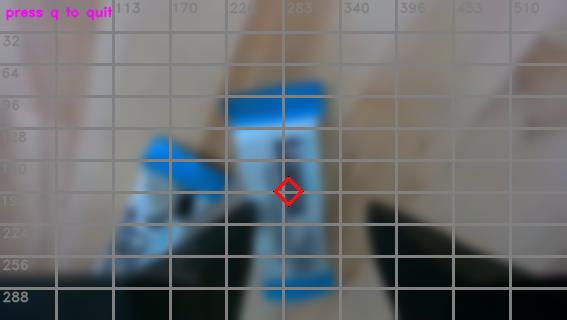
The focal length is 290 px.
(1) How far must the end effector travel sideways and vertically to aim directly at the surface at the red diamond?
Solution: 0.3 in to the left / 0.3 in up
